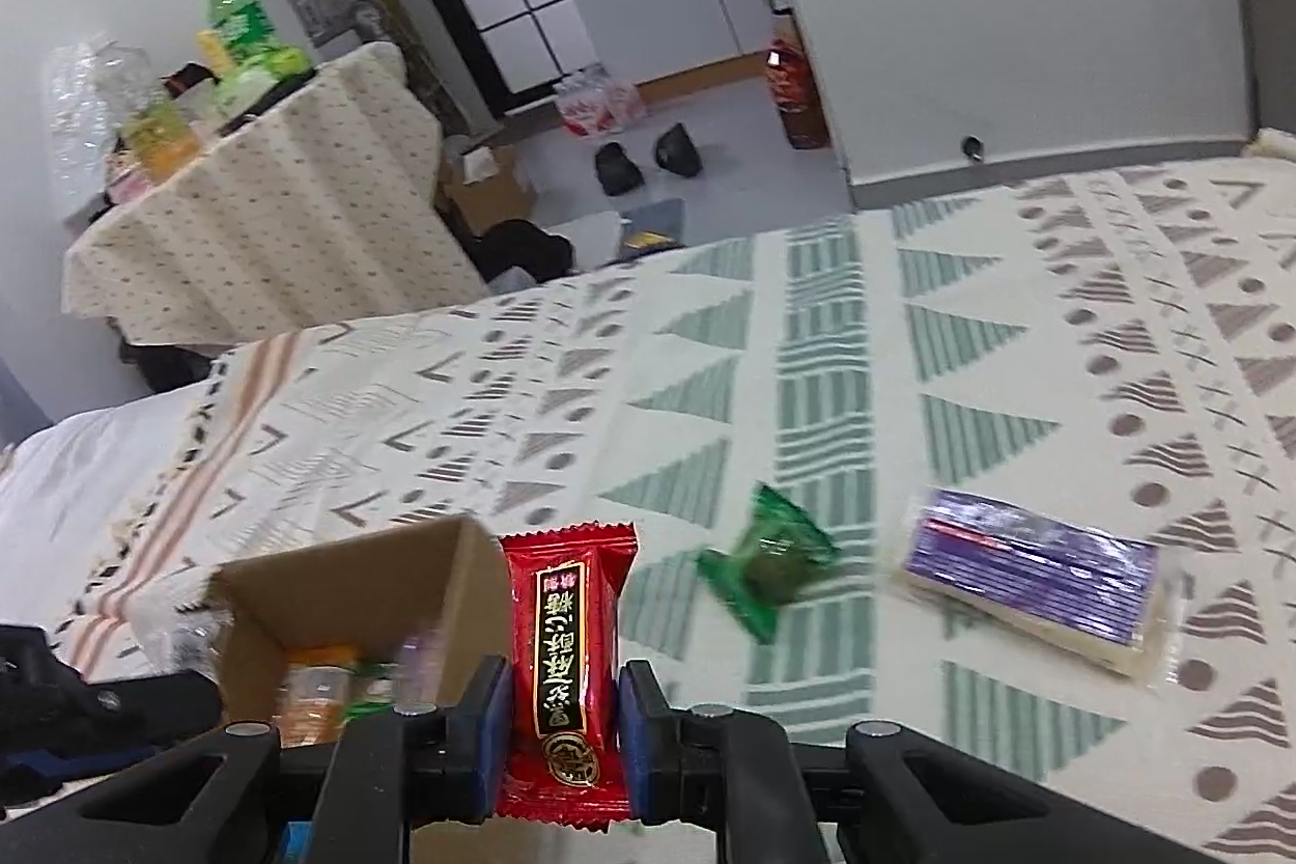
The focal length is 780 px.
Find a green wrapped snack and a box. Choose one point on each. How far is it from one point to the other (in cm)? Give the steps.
Green wrapped snack: pixel (769, 567), depth ≈ 32.3 cm
Box: pixel (477, 604), depth ≈ 28.3 cm
Gap across the image ≈ 12.0 cm
Depth gap = 32.3 - 28.3 = 4.0 cm
Distance = sqrt(gap across the image^2 + depth gap^2) = sqrt(12.0^2 + 4.0^2) = 12.6 cm
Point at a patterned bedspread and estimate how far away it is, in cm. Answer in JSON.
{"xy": [1013, 345], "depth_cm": 37.6}
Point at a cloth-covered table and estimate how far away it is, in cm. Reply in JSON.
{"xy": [256, 221], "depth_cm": 86.1}
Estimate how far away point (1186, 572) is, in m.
0.242
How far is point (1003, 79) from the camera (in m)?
1.170
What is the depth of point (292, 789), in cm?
8.4
